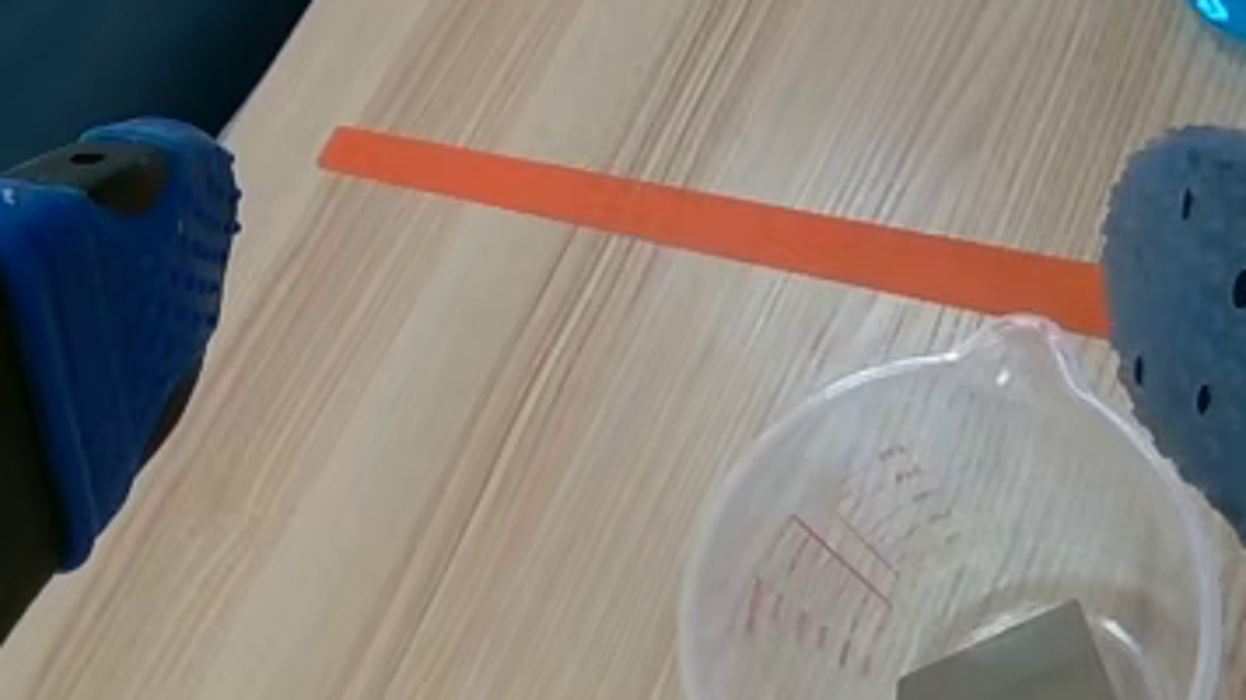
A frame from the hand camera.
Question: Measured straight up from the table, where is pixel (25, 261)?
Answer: 26.4 cm

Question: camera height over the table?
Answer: 31.3 cm

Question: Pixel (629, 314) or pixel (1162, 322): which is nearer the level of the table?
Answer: pixel (629, 314)

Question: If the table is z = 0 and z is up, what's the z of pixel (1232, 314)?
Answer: 21.0 cm

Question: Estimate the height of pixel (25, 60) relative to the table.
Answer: 4.3 cm

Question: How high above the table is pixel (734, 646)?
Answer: 7.1 cm

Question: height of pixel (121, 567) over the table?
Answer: 0.0 cm

